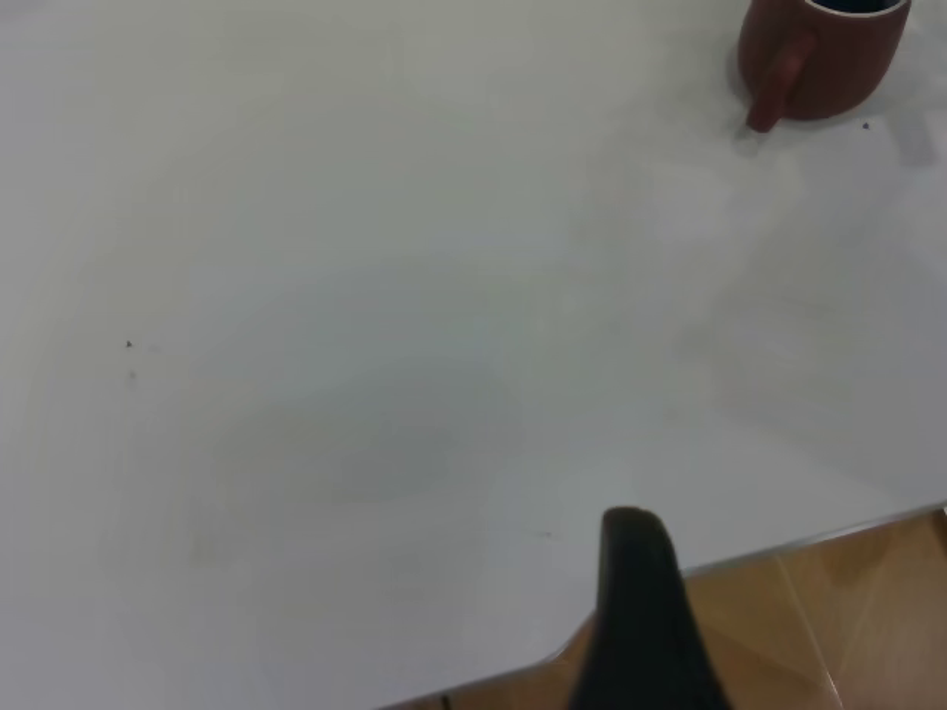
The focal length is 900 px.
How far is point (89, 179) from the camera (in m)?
0.591
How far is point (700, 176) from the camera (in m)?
0.584
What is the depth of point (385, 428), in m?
0.512
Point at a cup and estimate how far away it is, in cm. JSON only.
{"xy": [810, 58], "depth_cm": 53.8}
